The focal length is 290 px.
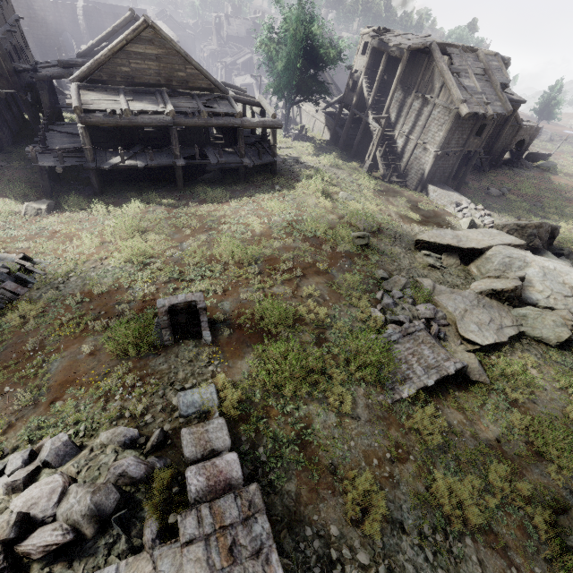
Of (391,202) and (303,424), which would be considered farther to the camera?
(391,202)

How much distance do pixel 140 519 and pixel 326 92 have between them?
33234 mm

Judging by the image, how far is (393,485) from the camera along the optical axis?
634 centimetres

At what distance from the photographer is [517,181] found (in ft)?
108

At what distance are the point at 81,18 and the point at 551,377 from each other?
193ft

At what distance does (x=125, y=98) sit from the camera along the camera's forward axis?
15.7 m

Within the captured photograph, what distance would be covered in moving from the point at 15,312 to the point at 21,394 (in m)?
3.63

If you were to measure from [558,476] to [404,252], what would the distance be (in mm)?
10850

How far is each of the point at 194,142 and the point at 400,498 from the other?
70.9 feet

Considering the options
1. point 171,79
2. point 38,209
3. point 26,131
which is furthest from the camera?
point 26,131

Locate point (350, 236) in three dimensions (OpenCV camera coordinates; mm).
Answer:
(3214, -2495, 14383)

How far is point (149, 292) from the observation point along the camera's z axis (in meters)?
10.5

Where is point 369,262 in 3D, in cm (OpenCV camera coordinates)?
(402, -115, 1389)

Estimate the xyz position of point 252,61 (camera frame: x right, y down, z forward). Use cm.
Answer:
(-605, -4060, 5166)

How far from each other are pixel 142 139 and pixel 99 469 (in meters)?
18.9

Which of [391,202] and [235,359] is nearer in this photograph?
[235,359]

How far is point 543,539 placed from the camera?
20.6 ft

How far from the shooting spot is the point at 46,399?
6859 mm

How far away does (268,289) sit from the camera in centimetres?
1072

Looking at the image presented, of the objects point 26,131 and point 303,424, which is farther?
point 26,131

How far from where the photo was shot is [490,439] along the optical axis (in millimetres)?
8047

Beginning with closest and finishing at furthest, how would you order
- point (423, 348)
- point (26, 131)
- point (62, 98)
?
point (423, 348), point (26, 131), point (62, 98)

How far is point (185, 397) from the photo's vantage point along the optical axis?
675cm
